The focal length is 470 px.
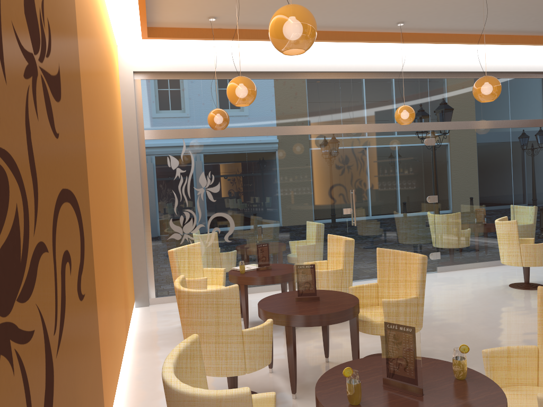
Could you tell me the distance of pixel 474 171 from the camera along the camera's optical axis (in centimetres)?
842

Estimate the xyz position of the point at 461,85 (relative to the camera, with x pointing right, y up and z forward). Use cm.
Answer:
(336, 209, 832)

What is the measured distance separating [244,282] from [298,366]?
4.26 feet

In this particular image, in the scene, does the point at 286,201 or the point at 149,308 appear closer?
the point at 149,308

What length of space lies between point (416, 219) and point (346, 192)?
54.7 inches

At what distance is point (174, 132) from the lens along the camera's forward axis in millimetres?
7153

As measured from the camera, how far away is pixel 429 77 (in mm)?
8160

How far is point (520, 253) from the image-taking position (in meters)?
6.62

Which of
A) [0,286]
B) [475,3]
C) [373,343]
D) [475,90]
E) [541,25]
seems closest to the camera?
[0,286]

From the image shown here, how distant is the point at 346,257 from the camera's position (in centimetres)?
553

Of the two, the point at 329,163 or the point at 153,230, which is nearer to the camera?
the point at 153,230

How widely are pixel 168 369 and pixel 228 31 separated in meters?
5.85

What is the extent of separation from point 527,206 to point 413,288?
5557 millimetres

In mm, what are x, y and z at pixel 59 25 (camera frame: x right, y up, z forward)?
(-1079, 906, 2388)

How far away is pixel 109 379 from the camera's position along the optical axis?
3.44 meters

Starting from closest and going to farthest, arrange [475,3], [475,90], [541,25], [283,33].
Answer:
1. [283,33]
2. [475,90]
3. [475,3]
4. [541,25]

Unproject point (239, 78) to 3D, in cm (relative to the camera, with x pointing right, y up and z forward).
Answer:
(-30, 121, 453)

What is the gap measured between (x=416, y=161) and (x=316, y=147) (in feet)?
6.03

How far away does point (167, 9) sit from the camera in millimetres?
5963

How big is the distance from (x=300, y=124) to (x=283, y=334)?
11.8ft

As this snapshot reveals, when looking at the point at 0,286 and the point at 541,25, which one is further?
the point at 541,25

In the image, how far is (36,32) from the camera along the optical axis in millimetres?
1885

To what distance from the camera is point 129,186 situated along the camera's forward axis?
694 centimetres
